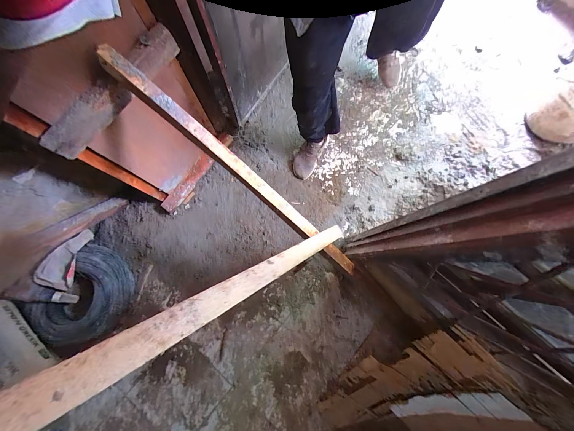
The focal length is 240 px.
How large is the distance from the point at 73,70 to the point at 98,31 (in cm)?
9.6

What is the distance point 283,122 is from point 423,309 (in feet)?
3.29

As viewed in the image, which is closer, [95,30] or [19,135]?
[95,30]

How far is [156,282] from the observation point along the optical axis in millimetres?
1044

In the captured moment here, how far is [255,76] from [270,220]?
63.1cm

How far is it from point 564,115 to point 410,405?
4.344 ft

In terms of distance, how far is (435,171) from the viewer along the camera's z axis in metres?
1.17

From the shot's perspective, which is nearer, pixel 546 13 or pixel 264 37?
pixel 264 37

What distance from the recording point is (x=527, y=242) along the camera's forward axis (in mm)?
240

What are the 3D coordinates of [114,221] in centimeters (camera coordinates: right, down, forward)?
(-77.2, 2.8, 108.5)

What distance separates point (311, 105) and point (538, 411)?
0.89 meters

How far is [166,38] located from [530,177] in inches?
30.60

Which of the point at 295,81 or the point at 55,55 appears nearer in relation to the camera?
the point at 55,55

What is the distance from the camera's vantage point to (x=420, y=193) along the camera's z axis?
115.7 centimetres

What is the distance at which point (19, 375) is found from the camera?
793 mm

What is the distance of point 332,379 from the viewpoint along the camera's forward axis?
97.4cm

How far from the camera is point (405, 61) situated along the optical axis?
1.27m

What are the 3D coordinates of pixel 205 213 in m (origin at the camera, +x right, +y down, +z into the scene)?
(-0.369, -0.008, 1.102)

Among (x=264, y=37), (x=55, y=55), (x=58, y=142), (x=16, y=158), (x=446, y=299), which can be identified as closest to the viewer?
(x=55, y=55)

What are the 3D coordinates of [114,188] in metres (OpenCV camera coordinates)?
(-0.758, -0.118, 1.067)

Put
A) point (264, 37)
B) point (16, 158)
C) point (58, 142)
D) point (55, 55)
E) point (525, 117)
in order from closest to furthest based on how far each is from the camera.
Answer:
point (55, 55)
point (58, 142)
point (16, 158)
point (264, 37)
point (525, 117)

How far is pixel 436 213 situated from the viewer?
0.43 meters

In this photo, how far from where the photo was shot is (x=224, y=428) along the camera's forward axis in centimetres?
93.6
